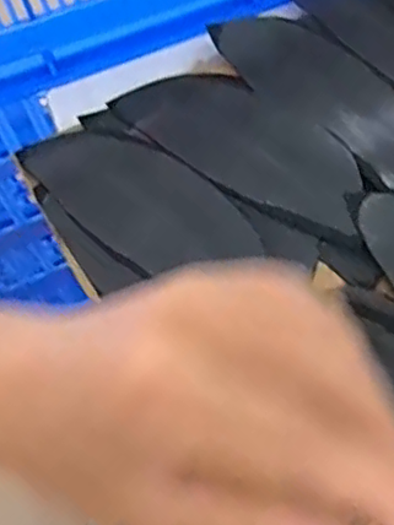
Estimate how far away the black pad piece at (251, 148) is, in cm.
33.2
